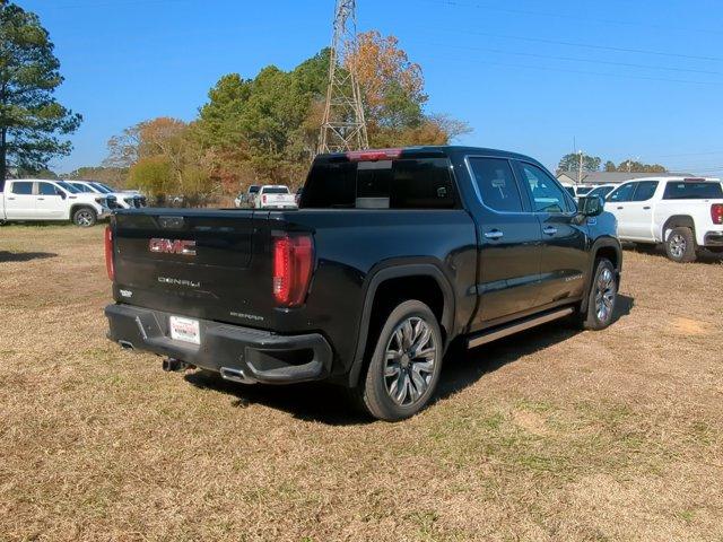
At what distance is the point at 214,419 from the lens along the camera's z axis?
4.23 metres

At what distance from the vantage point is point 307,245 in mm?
3502

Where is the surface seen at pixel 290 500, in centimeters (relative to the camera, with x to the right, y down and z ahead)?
(-35, 113, 320)

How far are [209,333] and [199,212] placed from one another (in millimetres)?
724

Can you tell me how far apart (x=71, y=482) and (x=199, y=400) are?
130 centimetres

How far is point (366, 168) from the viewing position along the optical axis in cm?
544

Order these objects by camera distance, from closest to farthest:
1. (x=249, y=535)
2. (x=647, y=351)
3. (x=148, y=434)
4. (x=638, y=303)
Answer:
(x=249, y=535) < (x=148, y=434) < (x=647, y=351) < (x=638, y=303)

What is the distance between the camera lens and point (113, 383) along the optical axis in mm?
4895

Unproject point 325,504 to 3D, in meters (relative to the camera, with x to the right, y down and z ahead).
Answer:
(-0.17, 1.14, 3.18)

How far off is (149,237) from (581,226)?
4.19 metres

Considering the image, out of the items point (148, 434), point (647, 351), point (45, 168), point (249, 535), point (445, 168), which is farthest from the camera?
point (45, 168)

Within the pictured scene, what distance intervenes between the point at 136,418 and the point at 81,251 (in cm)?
1142

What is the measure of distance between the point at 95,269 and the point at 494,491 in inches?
383

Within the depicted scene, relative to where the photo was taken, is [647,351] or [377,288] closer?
[377,288]

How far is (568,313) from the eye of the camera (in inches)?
256

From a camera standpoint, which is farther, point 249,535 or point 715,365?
point 715,365

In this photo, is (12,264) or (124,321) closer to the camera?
(124,321)

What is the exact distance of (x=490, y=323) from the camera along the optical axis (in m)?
5.13

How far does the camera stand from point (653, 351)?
6102 mm

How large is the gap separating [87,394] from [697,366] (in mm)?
4945

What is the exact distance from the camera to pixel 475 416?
433cm

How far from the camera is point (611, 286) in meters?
7.18

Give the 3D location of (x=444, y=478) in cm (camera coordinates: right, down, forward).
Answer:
(44, 110, 345)
